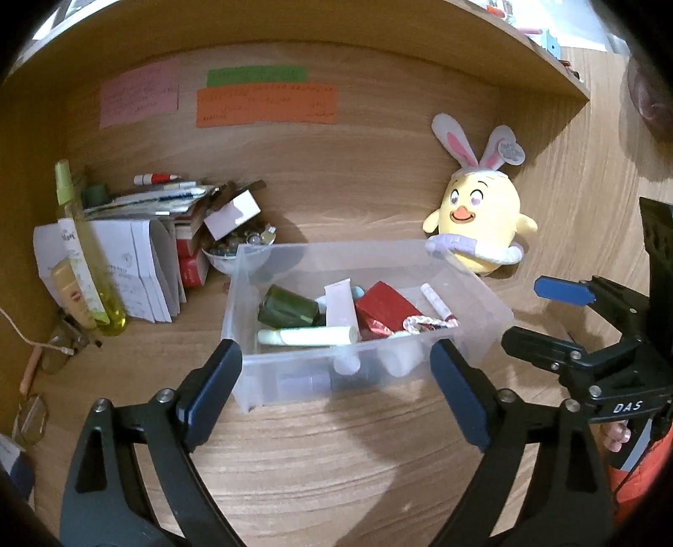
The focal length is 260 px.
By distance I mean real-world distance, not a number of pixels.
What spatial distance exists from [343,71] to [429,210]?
0.971 ft

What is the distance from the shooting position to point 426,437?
0.18m

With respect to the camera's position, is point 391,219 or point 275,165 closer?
point 275,165

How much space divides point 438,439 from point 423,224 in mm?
392

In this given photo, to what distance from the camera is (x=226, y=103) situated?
0.29 metres

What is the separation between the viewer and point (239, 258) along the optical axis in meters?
0.25

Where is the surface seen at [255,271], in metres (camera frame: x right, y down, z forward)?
(-0.095, -0.001, 0.294)

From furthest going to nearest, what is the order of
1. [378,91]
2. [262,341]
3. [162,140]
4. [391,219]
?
[391,219] > [378,91] > [162,140] > [262,341]

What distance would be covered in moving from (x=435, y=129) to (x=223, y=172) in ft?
1.16

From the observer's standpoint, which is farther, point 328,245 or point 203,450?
point 328,245

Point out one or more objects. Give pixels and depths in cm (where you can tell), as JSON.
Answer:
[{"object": "spray bottle", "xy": [84, 261]}, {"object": "shelf", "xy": [526, 55]}, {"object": "wooden table", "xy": [337, 455], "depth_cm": 16.6}]

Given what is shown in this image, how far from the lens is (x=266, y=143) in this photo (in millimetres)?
336

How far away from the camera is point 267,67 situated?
0.27m

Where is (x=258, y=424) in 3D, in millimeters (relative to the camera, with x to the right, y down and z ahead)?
(-66, 128, 183)

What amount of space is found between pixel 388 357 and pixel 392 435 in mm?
71

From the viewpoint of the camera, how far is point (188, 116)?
279mm

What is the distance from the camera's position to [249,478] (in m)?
0.14

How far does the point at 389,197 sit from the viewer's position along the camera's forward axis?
432mm
